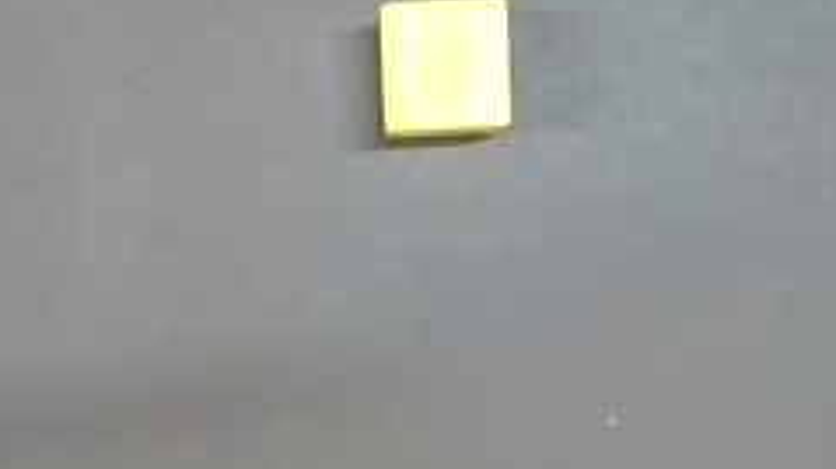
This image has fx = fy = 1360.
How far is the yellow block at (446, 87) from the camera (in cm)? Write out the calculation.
Real size ≈ 5.0 cm
Endpoints: (442, 2), (449, 135)
Size in the image = sqrt((449 - 442)^2 + (135 - 2)^2) = 133 px
Distance = focal length * real size / size in the image = 1360 * 5.0 / 133 = 51.1 cm
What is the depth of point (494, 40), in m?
0.512
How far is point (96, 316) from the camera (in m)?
0.578
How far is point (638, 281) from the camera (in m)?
0.567
